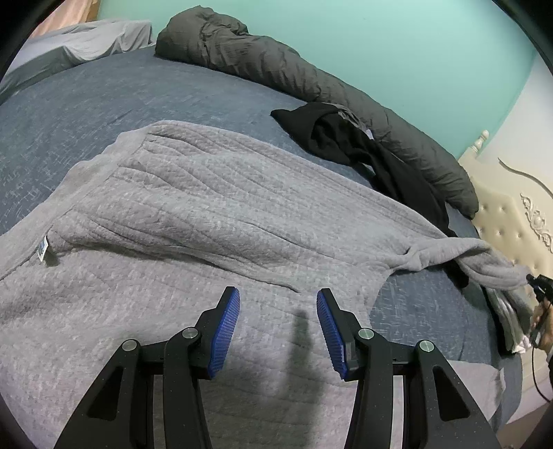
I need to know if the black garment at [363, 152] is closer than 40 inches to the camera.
yes

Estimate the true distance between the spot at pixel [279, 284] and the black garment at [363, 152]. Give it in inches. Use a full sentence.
The real-world distance between the spot at pixel [279, 284] and the black garment at [363, 152] is approximately 15.8 inches.

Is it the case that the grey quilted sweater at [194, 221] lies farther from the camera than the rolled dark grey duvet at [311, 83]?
no

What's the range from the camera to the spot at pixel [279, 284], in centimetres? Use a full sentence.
The distance from the camera to the spot at pixel [279, 284] is 16.3 centimetres.

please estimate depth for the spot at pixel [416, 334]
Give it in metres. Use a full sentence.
The camera is separated from the spot at pixel [416, 334] by 0.231 metres.

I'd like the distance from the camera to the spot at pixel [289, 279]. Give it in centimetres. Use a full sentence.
The spot at pixel [289, 279] appears at a camera distance of 16.9 centimetres.

